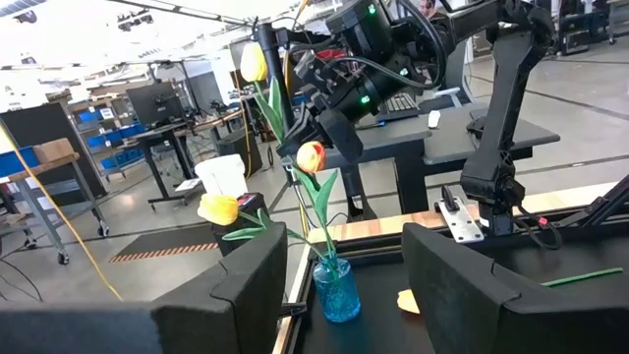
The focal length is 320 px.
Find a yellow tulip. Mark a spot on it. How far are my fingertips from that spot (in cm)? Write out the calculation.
Where the fingertips would meet: pixel (346, 235), depth: about 11.0 cm
Yellow tulip: pixel (217, 210), depth: about 35.3 cm
Forward = object depth - fingertip depth = 35.3 - 11.0 = 24.3 cm
Right of the fingertips: about -12.1 cm
Down from the fingertips: about 1.5 cm
Total distance = sqrt(forward^2 + right^2 + down^2) = sqrt(24.3^2 + (-12.1)^2 + 1.5^2) = 27.2 cm
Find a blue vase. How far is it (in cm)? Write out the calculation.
Location: (332, 274)
Opposite edges: (327, 254), (345, 321)
Size in the image = sqrt((345 - 327)^2 + (321 - 254)^2) = 69 px
Actual size: about 11.4 cm
Depth = focal length * actual size / size in the image = 320 * 11.4 / 69 = 52.9 cm
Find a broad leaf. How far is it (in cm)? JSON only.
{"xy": [321, 200], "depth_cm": 41.6}
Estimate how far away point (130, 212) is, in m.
4.118
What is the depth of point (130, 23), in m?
4.624
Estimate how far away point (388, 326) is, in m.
0.479
